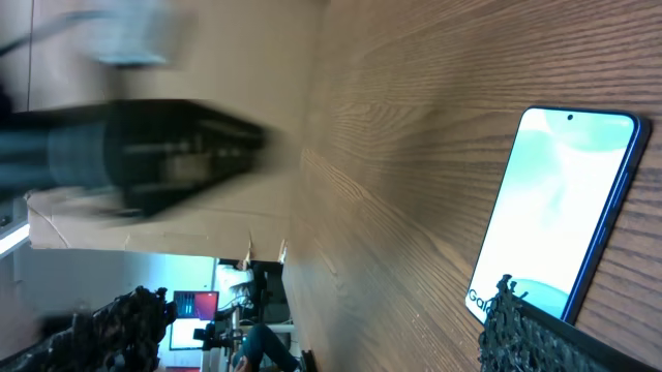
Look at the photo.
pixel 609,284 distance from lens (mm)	174
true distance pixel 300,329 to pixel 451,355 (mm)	555
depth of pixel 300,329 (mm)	775
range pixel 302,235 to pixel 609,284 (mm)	711
